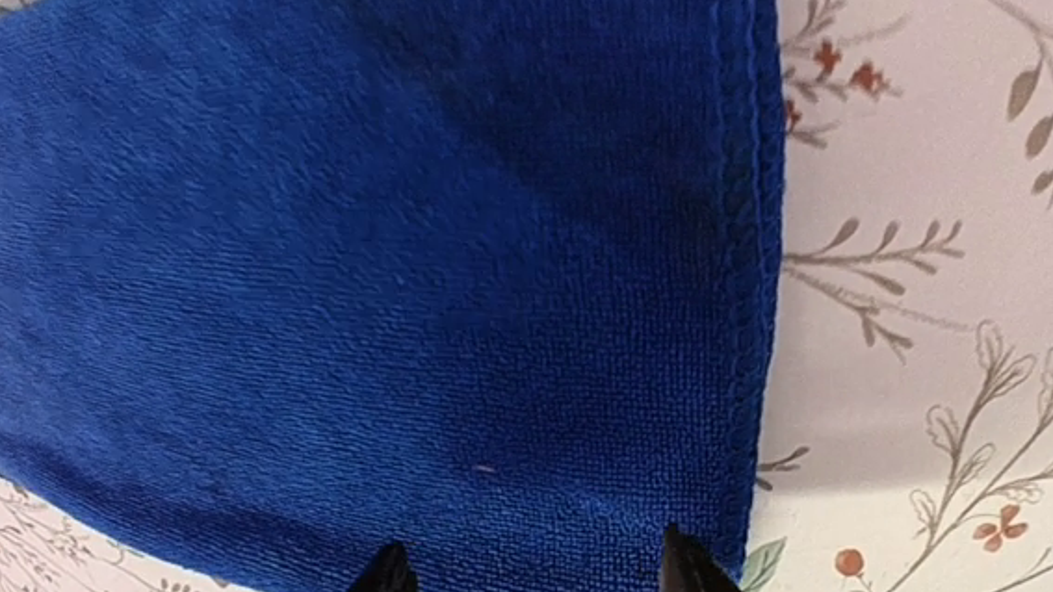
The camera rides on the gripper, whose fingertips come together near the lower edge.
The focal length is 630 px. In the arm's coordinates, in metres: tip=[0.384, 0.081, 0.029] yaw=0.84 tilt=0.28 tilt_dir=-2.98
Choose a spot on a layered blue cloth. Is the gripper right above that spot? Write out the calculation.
Layered blue cloth: at (355, 225)
Spot straight below the gripper: (554, 517)
Offset right in the picture ~ -0.032 m
Offset up in the picture ~ 0.053 m
Picture right, in the arm's axes = (cos(yaw), sin(yaw)) = (cos(0.84), sin(0.84)) = (0.667, 0.745)
Picture up, in the arm's axes = (-sin(yaw), cos(yaw)) = (-0.745, 0.667)
Move = offset right * picture right + offset up * picture up = -0.032 * (0.667, 0.745) + 0.053 * (-0.745, 0.667) = (-0.061, 0.012) m
Goal = tip + move = (0.384, 0.081) + (-0.061, 0.012) = (0.323, 0.093) m
Length of the move = sqrt((-0.061)**2 + 0.012**2) = 0.062 m
Lined up (within 0.02 m)? 0.062 >= 0.02, so no
